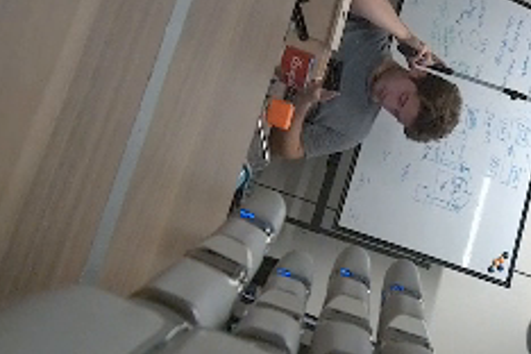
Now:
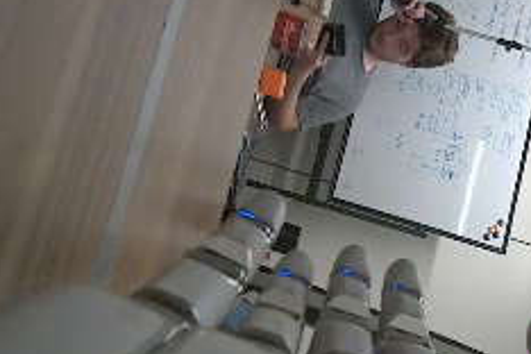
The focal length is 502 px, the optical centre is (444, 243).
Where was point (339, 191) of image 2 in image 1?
[345, 220]
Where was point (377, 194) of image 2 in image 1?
[383, 223]
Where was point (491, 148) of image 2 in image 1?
[497, 180]
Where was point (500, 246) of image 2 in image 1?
[504, 278]
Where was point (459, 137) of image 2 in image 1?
[466, 169]
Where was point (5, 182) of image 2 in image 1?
out of view
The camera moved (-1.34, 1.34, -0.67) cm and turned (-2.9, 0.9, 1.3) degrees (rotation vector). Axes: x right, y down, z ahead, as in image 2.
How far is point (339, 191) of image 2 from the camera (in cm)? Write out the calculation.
Match in image 1: (345, 220)
Lens distortion: small
Without the rotation = (345, 220) rotated by (2.9, -0.9, -1.3) degrees = (336, 197)
Shift in y = 197 − 191 = 6 px, too small to triangulate
Estimated depth ≈ 205.8 cm
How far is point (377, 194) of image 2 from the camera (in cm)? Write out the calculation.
Match in image 1: (383, 223)
Lens distortion: small
Without the rotation = (383, 223) rotated by (2.9, -0.9, -1.3) degrees = (374, 199)
Shift in y = 199 − 194 = 5 px, too small to triangulate
Estimated depth ≈ 210.1 cm
